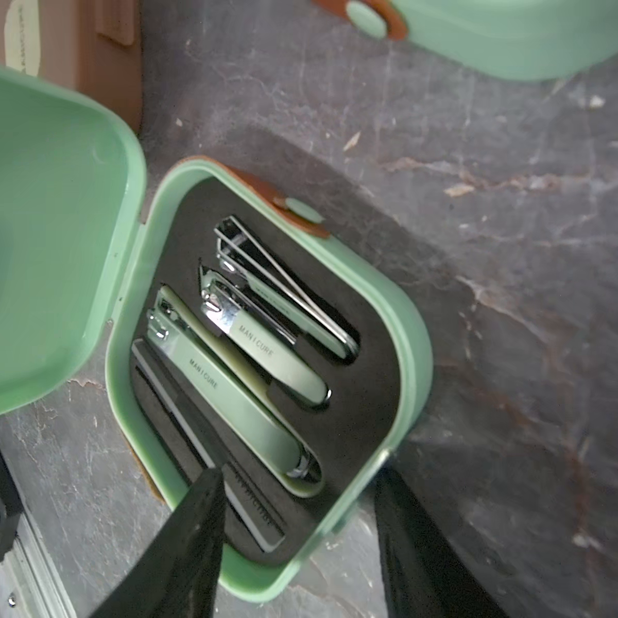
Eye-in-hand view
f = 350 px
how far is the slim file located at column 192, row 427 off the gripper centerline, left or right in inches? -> From here, 1.6 inches left.
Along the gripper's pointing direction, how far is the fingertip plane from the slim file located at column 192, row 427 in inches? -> Roughly 1.3 inches ahead of the tips.
